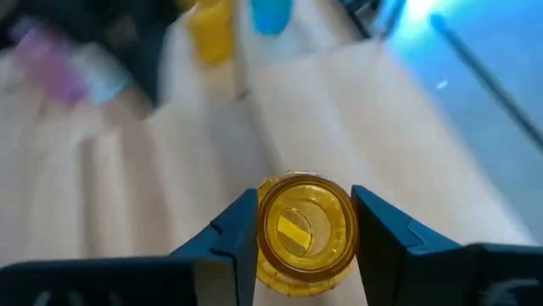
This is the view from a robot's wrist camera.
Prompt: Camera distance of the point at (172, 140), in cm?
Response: 33.4 centimeters.

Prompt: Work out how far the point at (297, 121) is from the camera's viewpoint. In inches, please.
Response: 11.9 inches.

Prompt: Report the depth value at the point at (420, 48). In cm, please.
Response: 168.9 centimeters.

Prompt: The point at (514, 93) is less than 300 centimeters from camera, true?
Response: Yes.

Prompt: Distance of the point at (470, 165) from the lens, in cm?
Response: 29.3 centimeters.

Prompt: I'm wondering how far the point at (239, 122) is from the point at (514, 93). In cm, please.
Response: 186.6 centimeters.

